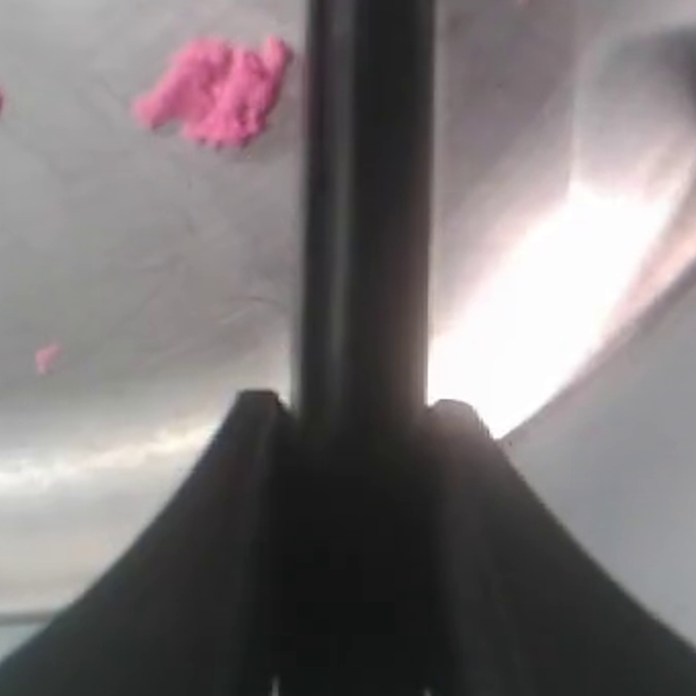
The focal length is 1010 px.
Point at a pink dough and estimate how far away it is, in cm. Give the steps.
Location: (220, 91)
Edge pixels: (168, 69), (274, 101)
Size in the image = sqrt((274 - 168)^2 + (101 - 69)^2) = 111 px
True size ≈ 1.4 cm
Distance = focal length * true size / size in the image = 1010 * 1.4 / 111 = 12.7 cm
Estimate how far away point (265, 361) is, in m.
0.14
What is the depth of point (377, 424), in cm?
10.7
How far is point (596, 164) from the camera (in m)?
0.13
